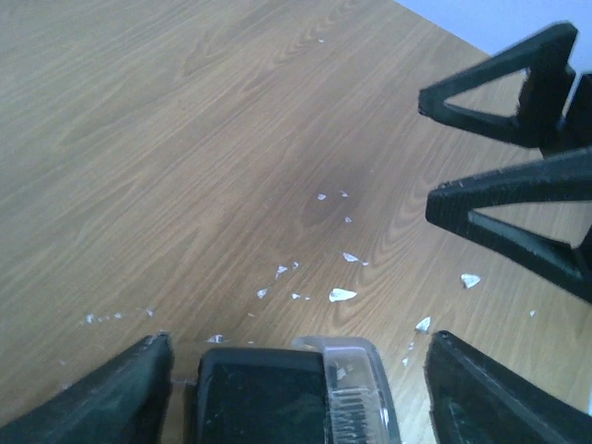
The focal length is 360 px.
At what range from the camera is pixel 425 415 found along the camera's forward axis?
258mm

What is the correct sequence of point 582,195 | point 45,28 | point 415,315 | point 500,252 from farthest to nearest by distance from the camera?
point 45,28, point 415,315, point 500,252, point 582,195

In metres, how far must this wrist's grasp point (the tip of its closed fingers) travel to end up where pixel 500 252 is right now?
0.10

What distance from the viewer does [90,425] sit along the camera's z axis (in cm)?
6.3

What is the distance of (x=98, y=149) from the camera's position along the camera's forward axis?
0.31 m

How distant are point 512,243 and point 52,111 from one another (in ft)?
1.21

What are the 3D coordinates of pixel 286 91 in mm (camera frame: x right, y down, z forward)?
(-9, -143, 385)

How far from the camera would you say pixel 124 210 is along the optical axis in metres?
0.29

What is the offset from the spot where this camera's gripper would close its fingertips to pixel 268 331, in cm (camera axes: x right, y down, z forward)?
(-2.0, 4.3, 17.1)

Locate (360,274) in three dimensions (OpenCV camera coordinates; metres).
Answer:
(0.054, 0.040, 0.301)

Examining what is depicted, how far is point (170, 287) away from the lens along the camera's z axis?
0.882 ft

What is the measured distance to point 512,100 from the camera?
1.471ft

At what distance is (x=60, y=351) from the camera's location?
0.777 ft

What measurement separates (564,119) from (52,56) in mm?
430

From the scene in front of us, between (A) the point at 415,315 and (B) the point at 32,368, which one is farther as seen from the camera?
(A) the point at 415,315

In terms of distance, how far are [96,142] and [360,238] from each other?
0.24 meters

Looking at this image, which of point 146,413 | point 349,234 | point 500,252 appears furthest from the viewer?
point 349,234

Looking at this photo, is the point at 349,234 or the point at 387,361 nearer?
the point at 387,361

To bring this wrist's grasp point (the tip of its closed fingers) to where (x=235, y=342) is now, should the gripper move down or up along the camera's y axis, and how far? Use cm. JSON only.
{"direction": "down", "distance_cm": 4.9}

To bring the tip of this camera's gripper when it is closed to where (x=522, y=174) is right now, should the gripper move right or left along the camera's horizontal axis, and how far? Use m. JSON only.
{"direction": "right", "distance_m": 0.077}

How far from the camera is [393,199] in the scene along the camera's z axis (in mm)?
343

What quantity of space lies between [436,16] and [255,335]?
19.80 inches

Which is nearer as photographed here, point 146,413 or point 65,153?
point 146,413

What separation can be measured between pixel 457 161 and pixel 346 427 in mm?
370

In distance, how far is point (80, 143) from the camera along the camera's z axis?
312 millimetres

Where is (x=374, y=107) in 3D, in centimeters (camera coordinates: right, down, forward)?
(8.7, -13.0, 39.7)

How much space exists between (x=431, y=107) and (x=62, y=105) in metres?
0.32
